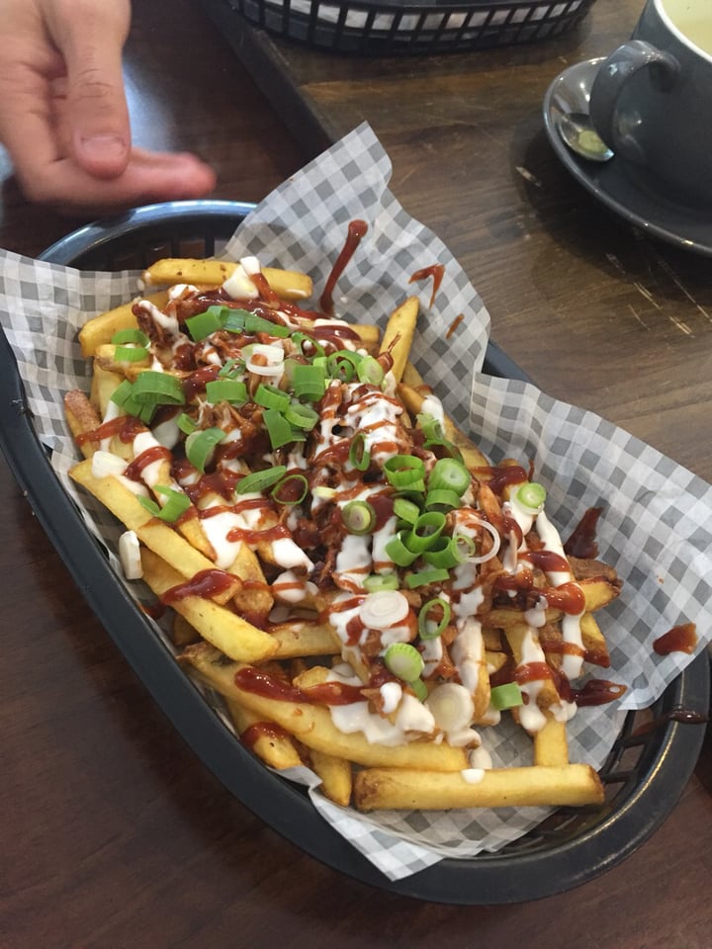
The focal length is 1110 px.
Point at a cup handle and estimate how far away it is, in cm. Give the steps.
Location: (619, 79)
Opposite edges: (593, 127), (656, 46)
Span in pixels = √((656 − 593)² + (127 − 46)²) = 103 px
Real span ≈ 4.0 cm
Depth = focal length × real span / span in pixels = 1110 × 4.0 / 103 = 43.1 cm
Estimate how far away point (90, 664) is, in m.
0.343
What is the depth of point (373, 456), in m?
0.350
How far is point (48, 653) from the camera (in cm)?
34.2
